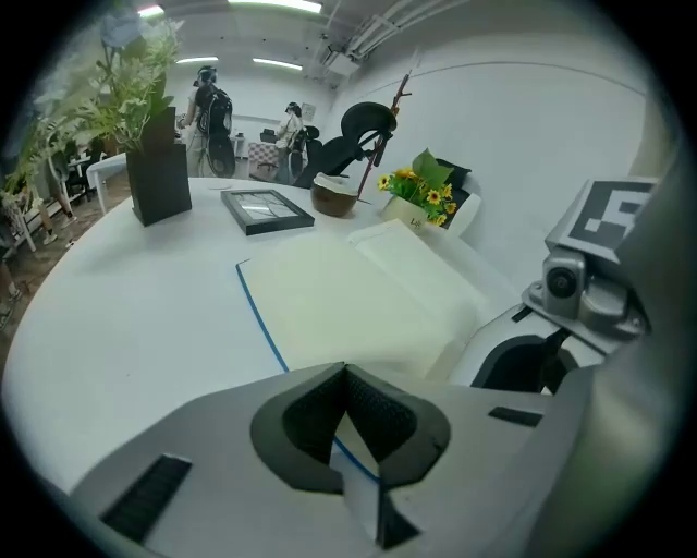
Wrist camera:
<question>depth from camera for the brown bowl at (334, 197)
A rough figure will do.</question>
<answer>29 cm</answer>
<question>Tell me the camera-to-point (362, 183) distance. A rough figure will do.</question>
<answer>135 cm</answer>
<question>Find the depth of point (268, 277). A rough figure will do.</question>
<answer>15 cm</answer>
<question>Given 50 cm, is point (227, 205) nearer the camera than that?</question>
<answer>Yes</answer>
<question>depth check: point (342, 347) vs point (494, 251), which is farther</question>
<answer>Point (494, 251)</answer>
